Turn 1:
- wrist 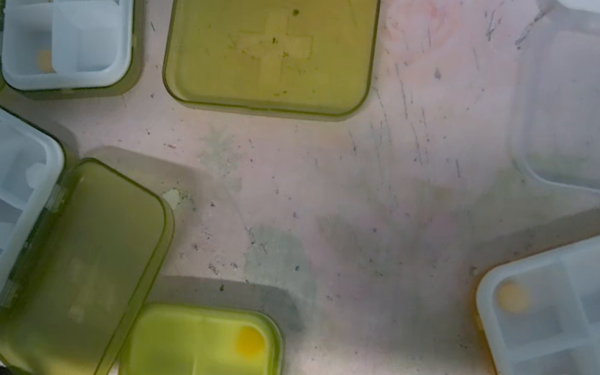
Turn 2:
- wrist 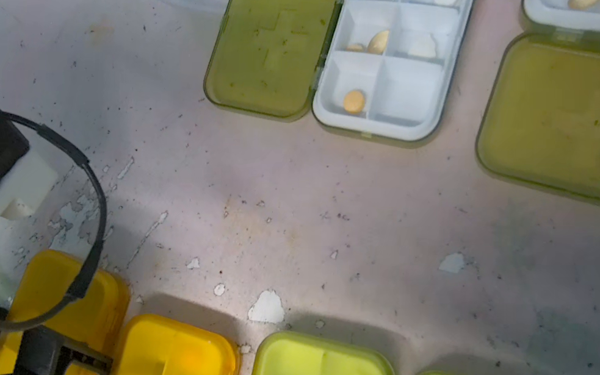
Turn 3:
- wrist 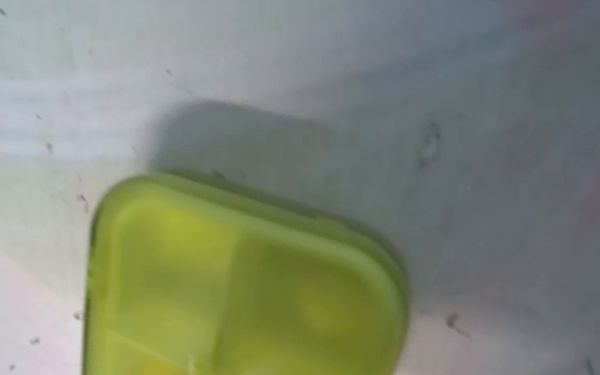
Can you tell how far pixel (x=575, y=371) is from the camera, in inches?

3.4

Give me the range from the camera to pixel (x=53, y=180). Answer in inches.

4.5

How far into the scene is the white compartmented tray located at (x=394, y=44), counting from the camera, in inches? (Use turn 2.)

9.2

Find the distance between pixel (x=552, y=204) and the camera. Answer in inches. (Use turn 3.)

3.3

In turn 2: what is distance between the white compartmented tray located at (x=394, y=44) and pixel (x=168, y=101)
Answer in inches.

5.8

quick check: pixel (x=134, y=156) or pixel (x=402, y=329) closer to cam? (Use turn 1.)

pixel (x=402, y=329)

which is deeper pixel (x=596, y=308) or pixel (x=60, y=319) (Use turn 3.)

pixel (x=60, y=319)

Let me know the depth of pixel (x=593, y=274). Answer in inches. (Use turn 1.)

6.6

